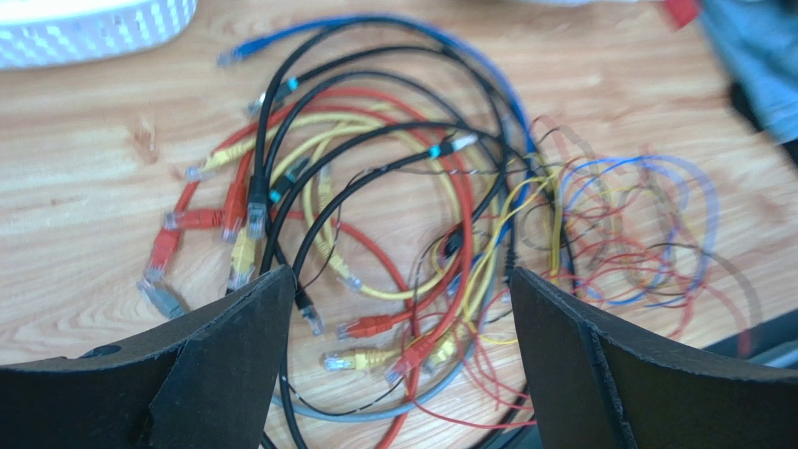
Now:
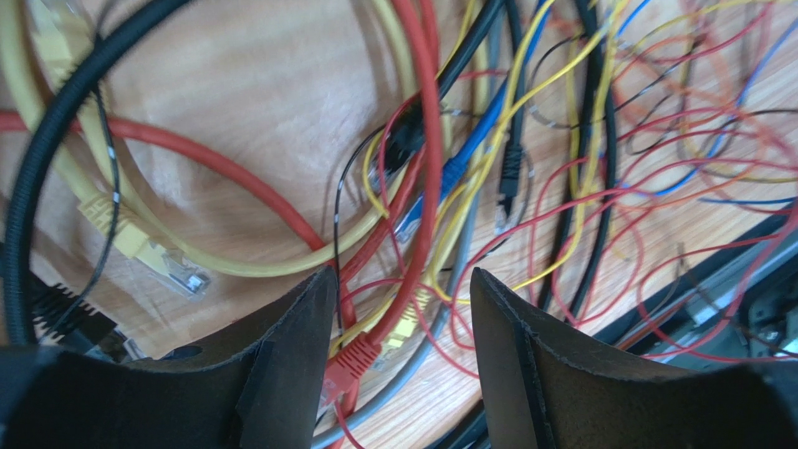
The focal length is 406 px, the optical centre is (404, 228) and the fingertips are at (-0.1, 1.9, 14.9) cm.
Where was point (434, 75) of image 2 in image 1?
[470, 213]
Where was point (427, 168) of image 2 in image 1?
[464, 257]
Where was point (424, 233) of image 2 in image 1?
[461, 290]
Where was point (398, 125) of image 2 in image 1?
[451, 234]
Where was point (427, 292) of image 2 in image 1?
[463, 328]
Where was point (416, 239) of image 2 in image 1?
[457, 294]
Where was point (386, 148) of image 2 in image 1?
[445, 245]
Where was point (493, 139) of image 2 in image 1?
[498, 250]
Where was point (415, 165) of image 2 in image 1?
[459, 256]
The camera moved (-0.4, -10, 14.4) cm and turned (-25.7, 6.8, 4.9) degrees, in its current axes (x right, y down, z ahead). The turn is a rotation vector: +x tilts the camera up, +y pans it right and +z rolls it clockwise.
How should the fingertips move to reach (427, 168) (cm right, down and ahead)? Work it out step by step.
Match in image 1: (464, 257)
Lens distortion: small
Corrected for the turn = (464, 257) rotated by (25.7, -6.8, -4.9) degrees = (411, 64)
Disparity in y = 64 - 168 = -104 px
Pixels from centre = 64 - 228 = -164 px
Depth = (focal length * move down - pixels from centre * move ahead) / disparity = (406 * (-10) - (-164) * 14.4) / (-104) = (-4060 - (-2361.6)) / (-104) = -1698.4 / (-104) = 16.3 cm
Right of the camera = (x - centre x) * depth / focal length = (427 - 404) * 16.3 / 406 = 0.9 cm
Down from the camera = (y - centre y) * depth / focal length = (168 - 228) * 16.3 / 406 = -2.4 cm
Offset = (right, down, depth) - fingertips = (0.9, -2.4, 16.3) - (-0.1, 1.9, 14.9) = (1.0, -4.3, 1.4) cm
Between the fingers? no
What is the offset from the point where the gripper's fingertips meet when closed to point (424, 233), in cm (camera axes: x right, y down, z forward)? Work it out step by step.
Match in image 1: (461, 290)
Lens distortion: small
Corrected for the turn = (461, 290) rotated by (25.7, -6.8, -4.9) degrees = (410, 101)
Disparity in y = 101 - 233 = -132 px
Pixels from centre = 101 - 228 = -127 px
Depth = (focal length * move down - pixels from centre * move ahead) / disparity = (406 * (-10) - (-127) * 14.4) / (-132) = (-4060 - (-1828.8)) / (-132) = -2231.2 / (-132) = 16.9 cm
Right of the camera = (x - centre x) * depth / focal length = (424 - 404) * 16.9 / 406 = 0.8 cm
Down from the camera = (y - centre y) * depth / focal length = (233 - 228) * 16.9 / 406 = 0.2 cm
Offset = (right, down, depth) - fingertips = (0.8, 0.2, 16.9) - (-0.1, 1.9, 14.9) = (0.9, -1.7, 2.0) cm
Between the fingers? no
